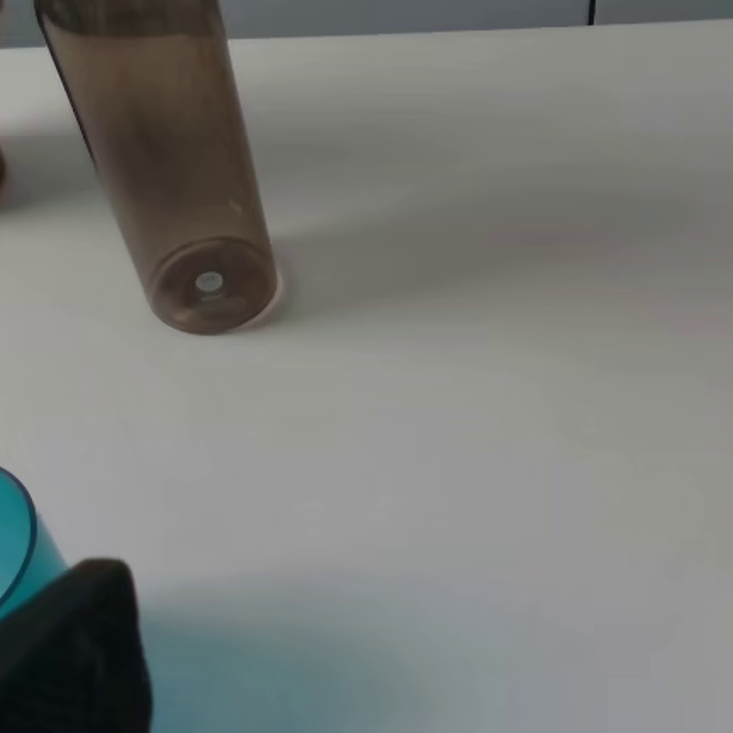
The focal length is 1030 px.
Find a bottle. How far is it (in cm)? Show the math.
Location: (126, 7)
Opposite edges: (85, 139), (235, 89)
Apparent span = √((235 − 85)² + (139 − 89)²) = 158 px
True span ≈ 5.7 cm
Depth = focal length × true span ÷ apparent span = 1030 × 5.7 ÷ 158 = 37.2 cm
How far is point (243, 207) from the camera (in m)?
0.430
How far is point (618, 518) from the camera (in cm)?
41.5
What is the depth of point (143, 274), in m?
0.435
